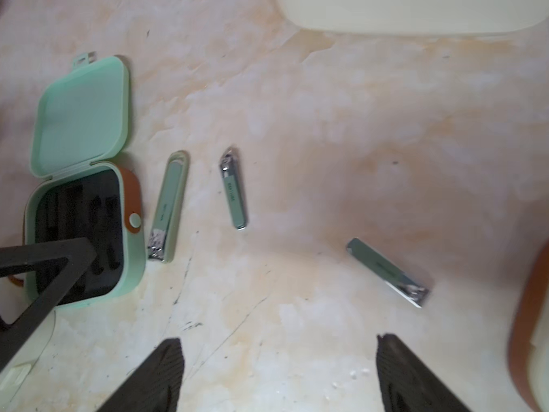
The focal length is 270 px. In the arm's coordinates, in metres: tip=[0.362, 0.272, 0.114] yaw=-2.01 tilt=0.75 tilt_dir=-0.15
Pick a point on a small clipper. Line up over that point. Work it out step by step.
Small clipper: pixel (390, 274)
Going straight down, the gripper lands at: (312, 322)
Offset right in the picture: about 0.053 m
Offset up in the picture: about 0.030 m
Picture right, in the arm's axes = (cos(yaw), sin(yaw)) = (cos(-2.01), sin(-2.01)) = (-0.425, -0.905)
Picture up, in the arm's axes = (-sin(yaw), cos(yaw)) = (0.905, -0.425)
Move = offset right * picture right + offset up * picture up = 0.053 * (-0.425, -0.905) + 0.030 * (0.905, -0.425) = (0.005, -0.061) m
Goal = tip + move = (0.362, 0.272) + (0.005, -0.061) = (0.367, 0.211) m
Distance to move = sqrt(0.005^2 + (-0.061)^2) = 0.061 m
Lined up before moving (within 0.02 m)? 0.061 >= 0.02, so no
